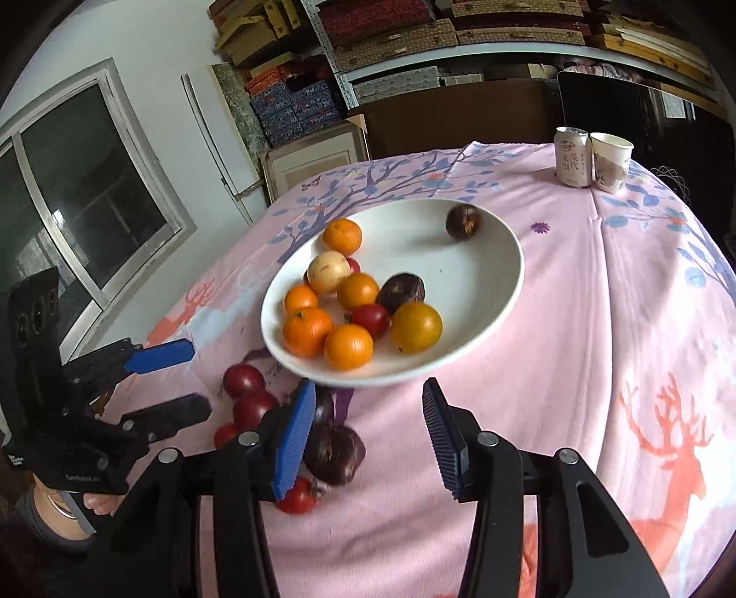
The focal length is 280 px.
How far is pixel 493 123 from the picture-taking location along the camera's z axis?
86.7 centimetres

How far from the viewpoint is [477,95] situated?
2.670 ft

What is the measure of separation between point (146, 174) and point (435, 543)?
1.606 m

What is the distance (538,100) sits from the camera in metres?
0.705

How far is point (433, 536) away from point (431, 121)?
50.50 inches

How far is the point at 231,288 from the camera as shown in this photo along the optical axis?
401mm

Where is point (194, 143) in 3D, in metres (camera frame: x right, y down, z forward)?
(-0.894, -0.867, 1.046)

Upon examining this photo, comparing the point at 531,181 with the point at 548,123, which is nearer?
the point at 531,181

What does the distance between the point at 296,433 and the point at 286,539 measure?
12.7cm

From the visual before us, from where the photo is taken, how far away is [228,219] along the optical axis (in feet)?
4.381

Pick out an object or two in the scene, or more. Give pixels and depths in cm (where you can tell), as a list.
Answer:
- drink can [572, 157]: 29.3 cm
- paper cup [610, 161]
- white plate [497, 258]: 23.9 cm

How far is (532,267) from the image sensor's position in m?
0.243

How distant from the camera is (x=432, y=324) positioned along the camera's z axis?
198mm

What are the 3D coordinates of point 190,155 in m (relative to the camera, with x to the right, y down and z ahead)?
(-0.905, -0.796, 1.049)

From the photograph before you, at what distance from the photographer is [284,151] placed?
128.8 cm

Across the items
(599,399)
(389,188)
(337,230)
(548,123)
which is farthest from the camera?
(548,123)

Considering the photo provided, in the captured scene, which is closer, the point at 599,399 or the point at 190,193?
the point at 599,399

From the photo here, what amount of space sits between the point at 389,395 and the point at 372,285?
0.313ft
